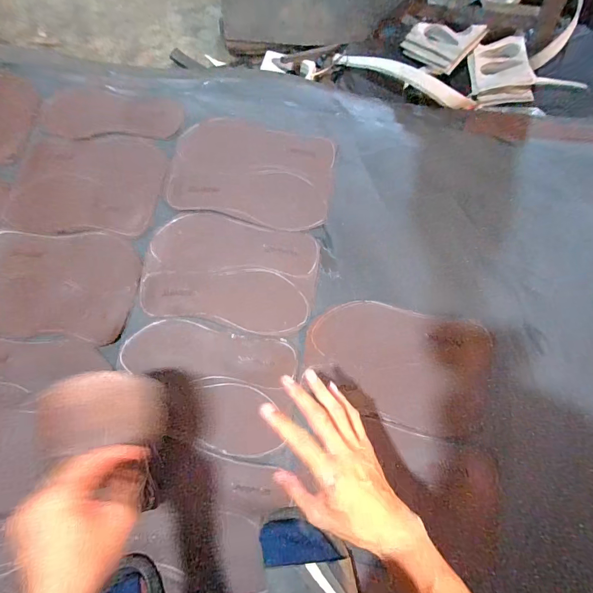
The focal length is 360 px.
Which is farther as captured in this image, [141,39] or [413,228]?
[141,39]

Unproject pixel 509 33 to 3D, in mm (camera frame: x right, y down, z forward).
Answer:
(415, -512, 697)

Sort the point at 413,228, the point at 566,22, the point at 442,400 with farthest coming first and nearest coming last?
the point at 566,22 → the point at 413,228 → the point at 442,400

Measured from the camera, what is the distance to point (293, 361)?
528 millimetres

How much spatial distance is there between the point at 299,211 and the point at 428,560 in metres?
0.46

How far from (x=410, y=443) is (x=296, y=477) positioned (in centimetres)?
19.7

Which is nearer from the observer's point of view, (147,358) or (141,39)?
(147,358)

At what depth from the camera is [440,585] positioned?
321 millimetres

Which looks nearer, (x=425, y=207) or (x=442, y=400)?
(x=442, y=400)

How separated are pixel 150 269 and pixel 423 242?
1.396ft

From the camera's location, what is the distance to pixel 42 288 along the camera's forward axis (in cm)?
56.8

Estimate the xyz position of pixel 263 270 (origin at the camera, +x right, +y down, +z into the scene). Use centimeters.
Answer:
(-5.1, -4.0, 55.5)

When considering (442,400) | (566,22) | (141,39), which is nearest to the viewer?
(442,400)

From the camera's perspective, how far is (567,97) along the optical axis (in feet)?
2.10

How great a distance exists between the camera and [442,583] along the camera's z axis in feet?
1.06

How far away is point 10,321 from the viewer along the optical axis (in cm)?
55.8

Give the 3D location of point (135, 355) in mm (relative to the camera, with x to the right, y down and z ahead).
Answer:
(-238, 88, 530)

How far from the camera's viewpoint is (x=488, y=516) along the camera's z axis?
0.45 metres

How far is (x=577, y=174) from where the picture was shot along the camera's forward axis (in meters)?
0.56

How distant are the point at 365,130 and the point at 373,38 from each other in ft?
0.80

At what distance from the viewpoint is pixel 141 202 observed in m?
0.58

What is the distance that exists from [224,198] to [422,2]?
1.636 ft

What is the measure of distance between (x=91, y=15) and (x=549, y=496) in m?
1.22
